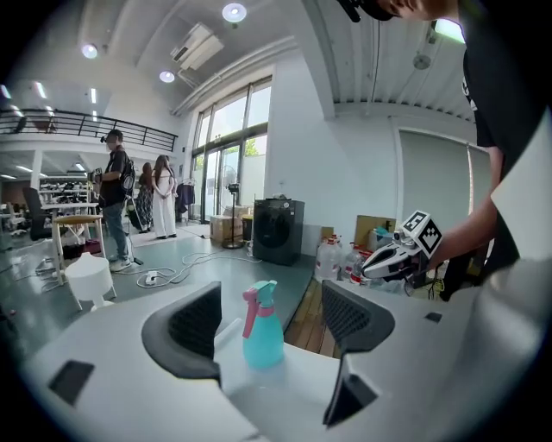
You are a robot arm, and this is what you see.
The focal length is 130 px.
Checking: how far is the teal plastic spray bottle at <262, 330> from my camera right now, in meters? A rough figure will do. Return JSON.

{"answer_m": 0.2}

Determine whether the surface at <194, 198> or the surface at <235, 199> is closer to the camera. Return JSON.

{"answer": "surface at <235, 199>"}

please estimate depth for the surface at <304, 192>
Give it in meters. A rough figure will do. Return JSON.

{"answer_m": 2.3}

